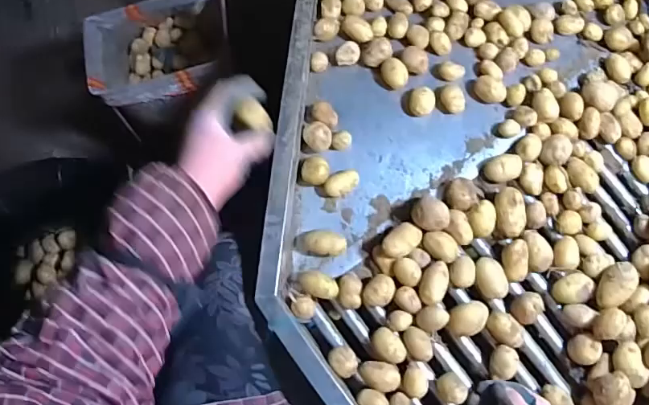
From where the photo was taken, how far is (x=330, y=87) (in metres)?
0.683

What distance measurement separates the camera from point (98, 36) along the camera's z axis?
899 millimetres

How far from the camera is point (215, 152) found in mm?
455

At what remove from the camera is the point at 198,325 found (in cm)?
56.6

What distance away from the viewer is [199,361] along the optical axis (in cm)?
54.8

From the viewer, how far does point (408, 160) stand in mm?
644

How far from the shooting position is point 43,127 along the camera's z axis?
1.442 metres

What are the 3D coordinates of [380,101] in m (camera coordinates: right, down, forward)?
(0.077, -0.137, 0.663)

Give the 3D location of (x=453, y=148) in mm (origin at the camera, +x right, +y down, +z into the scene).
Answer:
(173, -69, 646)

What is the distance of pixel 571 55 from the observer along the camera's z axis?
66.8 cm

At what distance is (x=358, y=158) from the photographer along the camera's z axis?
0.648 m
